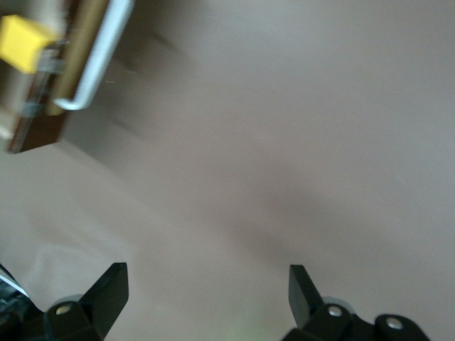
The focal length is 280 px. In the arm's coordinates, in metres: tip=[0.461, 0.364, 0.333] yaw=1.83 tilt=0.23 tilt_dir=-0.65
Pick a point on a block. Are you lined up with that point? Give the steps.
Block: pixel (25, 41)
Where the gripper would land: (257, 154)
Gap right in the image ≈ -0.264 m
Gap up in the image ≈ 0.169 m
Image right, in the arm's axes = (cos(yaw), sin(yaw)) = (cos(1.83), sin(1.83)) = (-0.256, 0.967)
Image up, in the arm's axes = (-sin(yaw), cos(yaw)) = (-0.967, -0.256)
Move = gap right × image right + gap up × image up = -0.264 × (-0.256, 0.967) + 0.169 × (-0.967, -0.256) = (-0.096, -0.299) m
Goal = tip + move = (0.461, 0.364) + (-0.096, -0.299) = (0.365, 0.065) m
Length of the move = √((-0.096)² + (-0.299)²) = 0.314 m
Lined up (within 0.02 m)? 0.314 ≥ 0.02, so no
